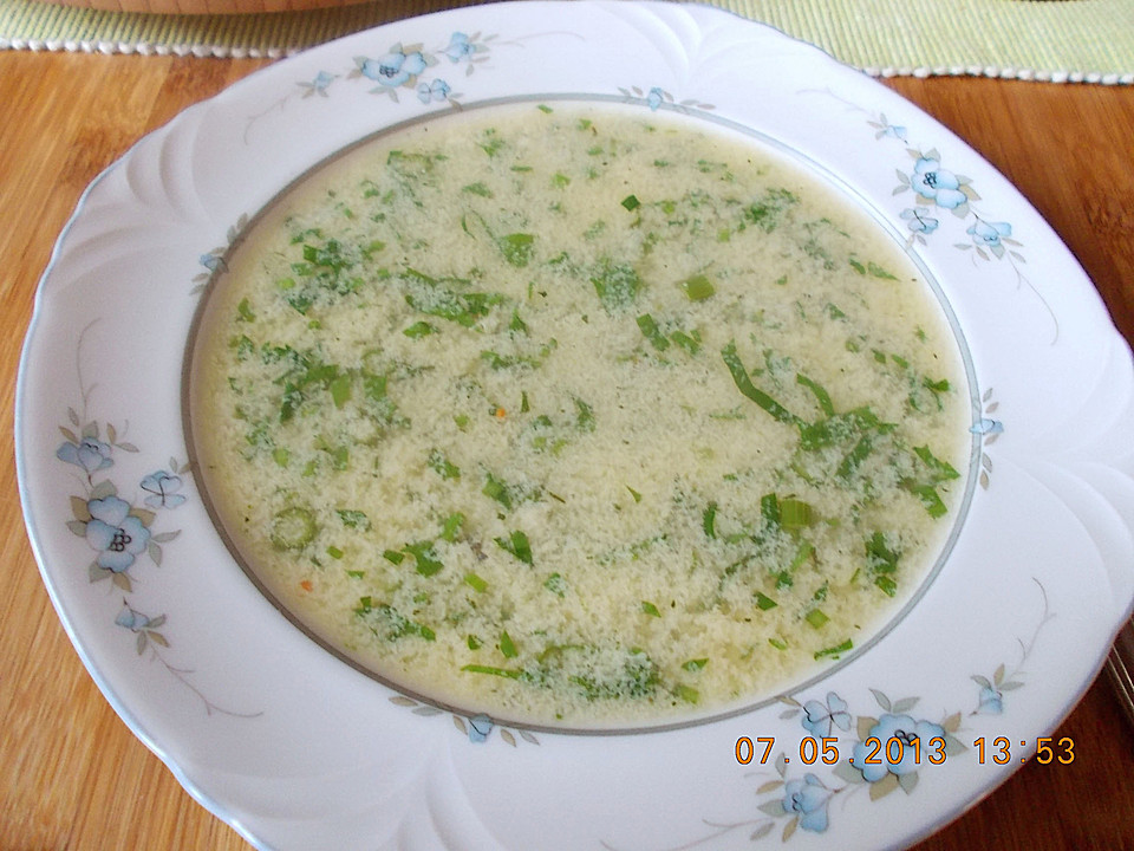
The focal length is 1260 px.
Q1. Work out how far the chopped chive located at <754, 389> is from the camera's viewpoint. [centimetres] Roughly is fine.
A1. Roughly 27 cm

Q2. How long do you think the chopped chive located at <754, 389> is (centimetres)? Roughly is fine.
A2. Roughly 2 cm

